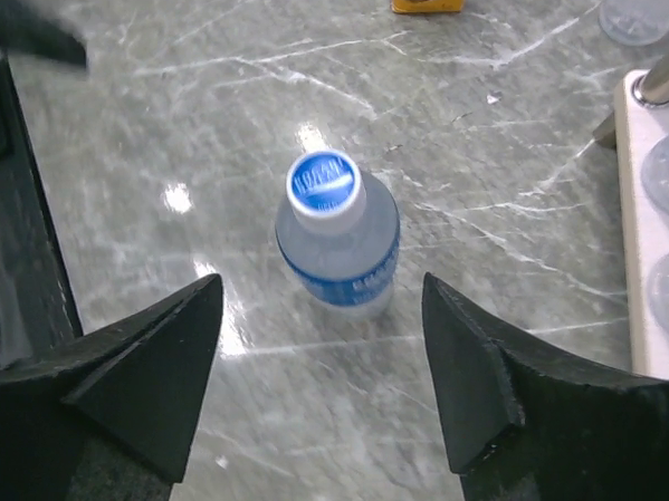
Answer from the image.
### Please state where the bottle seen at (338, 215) is relative to the camera as three numbers (x, y, z) in centimeters, using axes x right, y down, z forward.
(0.1, -0.6, 16.6)

